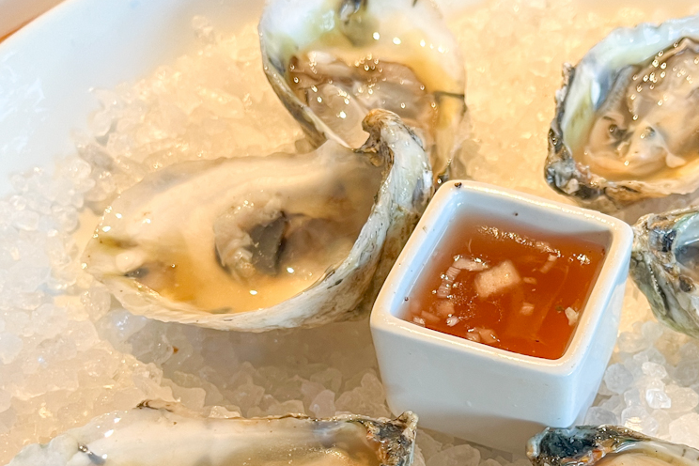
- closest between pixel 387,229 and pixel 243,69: pixel 387,229
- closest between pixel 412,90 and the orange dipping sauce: orange dipping sauce
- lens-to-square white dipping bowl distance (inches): 10.1
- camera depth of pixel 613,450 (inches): 10.3
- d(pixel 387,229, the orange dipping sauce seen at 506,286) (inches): 1.3
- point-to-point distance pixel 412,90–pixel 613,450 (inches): 5.2
